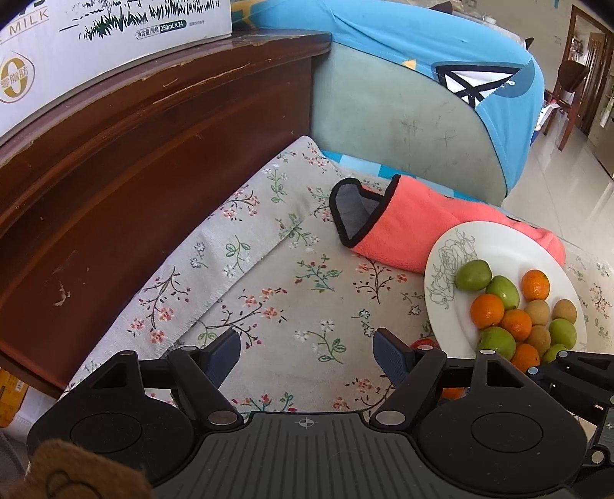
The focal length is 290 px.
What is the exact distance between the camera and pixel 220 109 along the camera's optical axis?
0.681ft

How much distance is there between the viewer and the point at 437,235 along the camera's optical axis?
0.860ft

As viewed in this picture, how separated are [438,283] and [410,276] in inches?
1.29

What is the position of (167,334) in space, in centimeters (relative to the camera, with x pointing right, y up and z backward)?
(-10.3, -5.1, -18.9)

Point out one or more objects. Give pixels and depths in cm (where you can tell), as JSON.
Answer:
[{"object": "dark wooden cabinet", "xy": [153, 153], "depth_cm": 16.6}, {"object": "milk carton", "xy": [96, 46]}, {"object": "plate", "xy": [499, 250], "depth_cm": 25.5}, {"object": "coral towel", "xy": [415, 227], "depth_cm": 26.3}]

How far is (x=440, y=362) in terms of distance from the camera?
0.090 m

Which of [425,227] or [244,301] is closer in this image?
[244,301]

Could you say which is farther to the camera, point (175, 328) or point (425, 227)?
point (425, 227)

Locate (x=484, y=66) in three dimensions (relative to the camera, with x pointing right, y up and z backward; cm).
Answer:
(20.8, 23.4, -22.8)

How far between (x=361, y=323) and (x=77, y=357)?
0.738ft

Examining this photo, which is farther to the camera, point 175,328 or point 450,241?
point 450,241

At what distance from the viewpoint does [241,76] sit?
19.4cm

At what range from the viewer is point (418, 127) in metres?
0.332

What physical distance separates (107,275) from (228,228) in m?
0.111

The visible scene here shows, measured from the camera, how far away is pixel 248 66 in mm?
193

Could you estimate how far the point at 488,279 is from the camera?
211 mm

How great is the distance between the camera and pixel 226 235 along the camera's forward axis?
0.789ft

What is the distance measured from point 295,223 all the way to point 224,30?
0.226 metres
